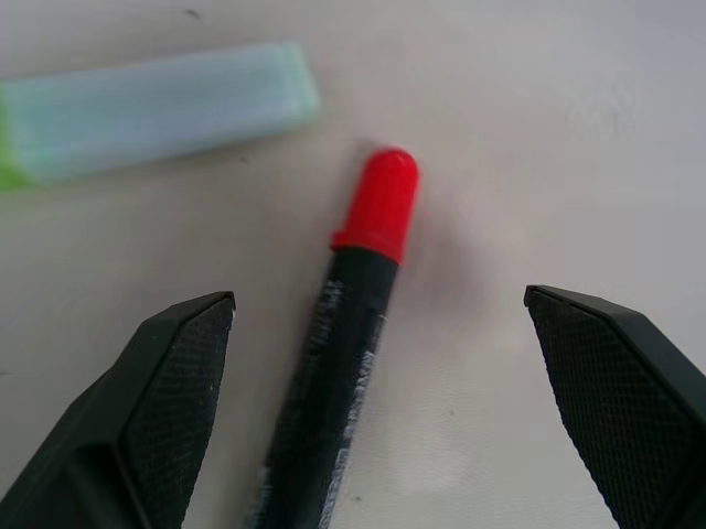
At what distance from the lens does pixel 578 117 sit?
157 millimetres

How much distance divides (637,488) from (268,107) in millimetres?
120

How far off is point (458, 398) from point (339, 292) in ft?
0.14

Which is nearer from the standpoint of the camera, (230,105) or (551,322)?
(551,322)

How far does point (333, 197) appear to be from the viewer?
0.13 meters

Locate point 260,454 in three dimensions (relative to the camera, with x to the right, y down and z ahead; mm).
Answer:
(-22, 48, 110)

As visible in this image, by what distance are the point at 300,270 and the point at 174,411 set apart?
62mm

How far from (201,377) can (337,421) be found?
0.126 ft

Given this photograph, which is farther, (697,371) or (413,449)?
(413,449)

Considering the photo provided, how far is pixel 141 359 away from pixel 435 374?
0.08 metres

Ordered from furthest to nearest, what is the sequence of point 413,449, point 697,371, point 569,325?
1. point 413,449
2. point 569,325
3. point 697,371

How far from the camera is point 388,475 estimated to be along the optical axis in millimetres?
112

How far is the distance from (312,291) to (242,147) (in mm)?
48

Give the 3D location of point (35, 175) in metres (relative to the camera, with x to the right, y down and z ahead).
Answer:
(-0.081, -0.023, 0.112)

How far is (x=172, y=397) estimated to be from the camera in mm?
67

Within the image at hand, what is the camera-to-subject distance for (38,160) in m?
0.11

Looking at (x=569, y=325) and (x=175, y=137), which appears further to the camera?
(x=175, y=137)

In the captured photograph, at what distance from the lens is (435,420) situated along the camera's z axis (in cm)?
11.7

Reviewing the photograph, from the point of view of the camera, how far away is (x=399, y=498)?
11.1 cm

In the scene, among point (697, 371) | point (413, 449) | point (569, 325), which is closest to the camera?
point (697, 371)

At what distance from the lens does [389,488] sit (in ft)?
0.36

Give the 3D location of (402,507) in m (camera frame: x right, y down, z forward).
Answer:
(0.014, 0.062, 0.110)

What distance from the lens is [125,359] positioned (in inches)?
2.60
